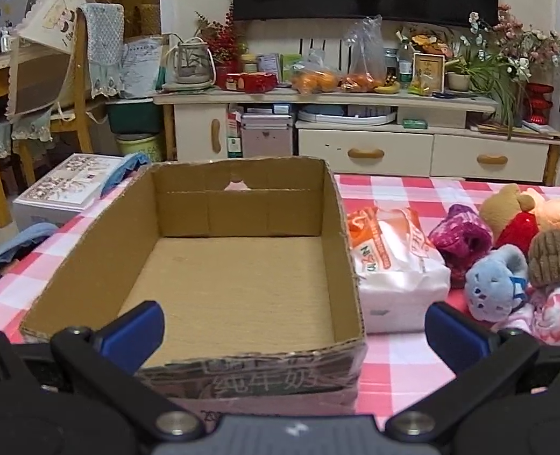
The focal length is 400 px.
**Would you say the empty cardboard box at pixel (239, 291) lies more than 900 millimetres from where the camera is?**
No

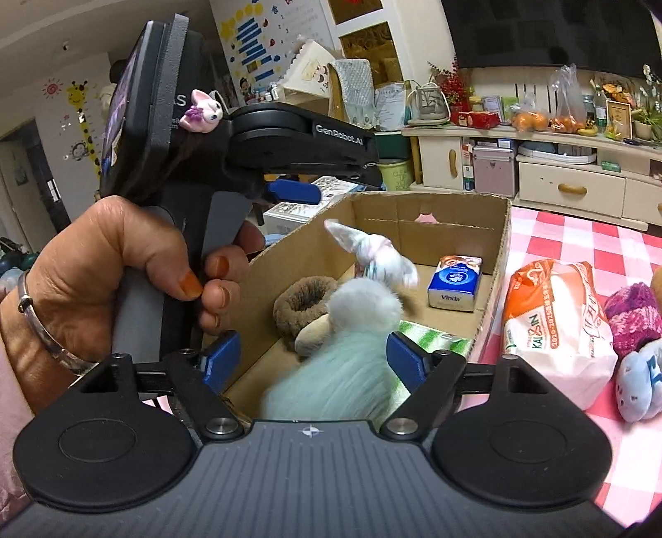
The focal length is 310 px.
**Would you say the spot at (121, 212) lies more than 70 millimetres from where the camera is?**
Yes

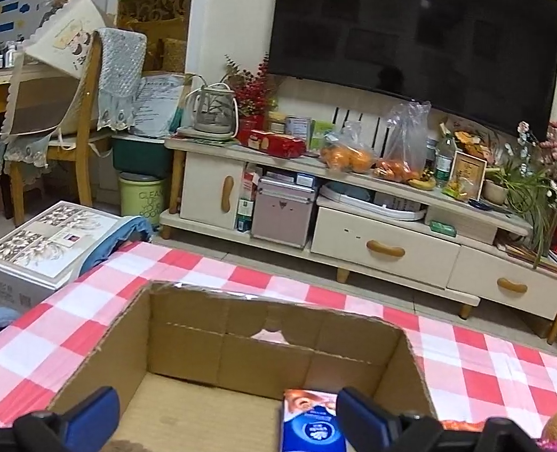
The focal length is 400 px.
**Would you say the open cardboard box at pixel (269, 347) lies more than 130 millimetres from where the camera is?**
Yes

